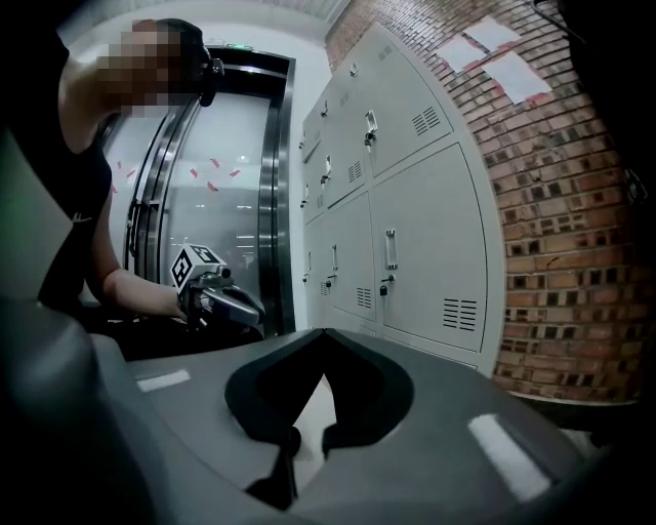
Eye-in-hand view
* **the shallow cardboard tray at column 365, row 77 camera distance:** not found
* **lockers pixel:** column 410, row 205
